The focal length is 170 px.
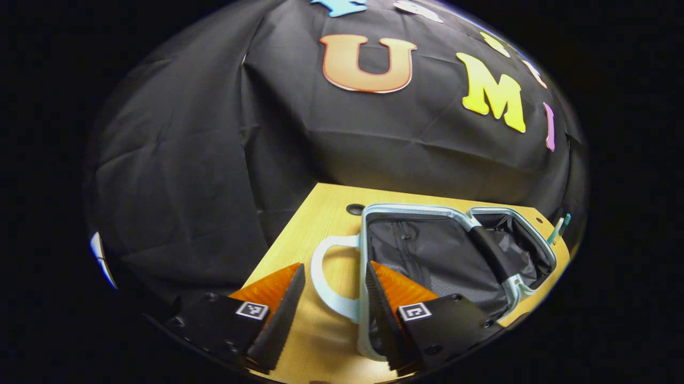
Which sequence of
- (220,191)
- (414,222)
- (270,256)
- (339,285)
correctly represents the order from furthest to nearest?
(220,191) → (414,222) → (270,256) → (339,285)

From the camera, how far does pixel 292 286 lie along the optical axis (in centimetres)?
10.2

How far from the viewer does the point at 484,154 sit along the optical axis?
0.401 meters

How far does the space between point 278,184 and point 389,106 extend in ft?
1.480

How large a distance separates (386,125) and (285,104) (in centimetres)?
30.2

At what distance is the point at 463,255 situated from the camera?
209mm

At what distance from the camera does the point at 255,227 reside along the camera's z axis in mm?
576

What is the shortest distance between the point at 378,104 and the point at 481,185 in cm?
47.0

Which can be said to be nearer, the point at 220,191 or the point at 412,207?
the point at 412,207

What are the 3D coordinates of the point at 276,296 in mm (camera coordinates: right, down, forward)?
(-40, 73, 85)

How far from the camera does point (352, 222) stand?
344 mm

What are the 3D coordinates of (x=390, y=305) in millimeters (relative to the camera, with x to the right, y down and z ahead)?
(28, 70, 75)

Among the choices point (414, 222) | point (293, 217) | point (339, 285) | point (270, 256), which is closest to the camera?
point (339, 285)

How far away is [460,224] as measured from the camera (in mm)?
273

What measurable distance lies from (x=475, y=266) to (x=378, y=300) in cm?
21.1

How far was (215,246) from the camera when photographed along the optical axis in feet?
1.527

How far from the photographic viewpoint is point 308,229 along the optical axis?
12.07 inches

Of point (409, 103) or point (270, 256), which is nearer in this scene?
point (270, 256)

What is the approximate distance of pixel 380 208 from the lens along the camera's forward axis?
294 mm

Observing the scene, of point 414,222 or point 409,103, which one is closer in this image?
point 414,222

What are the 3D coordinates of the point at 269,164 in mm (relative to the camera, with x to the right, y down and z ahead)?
(-236, -119, 526)

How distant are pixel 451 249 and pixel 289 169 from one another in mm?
510

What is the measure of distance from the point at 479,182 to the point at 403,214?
0.407 meters
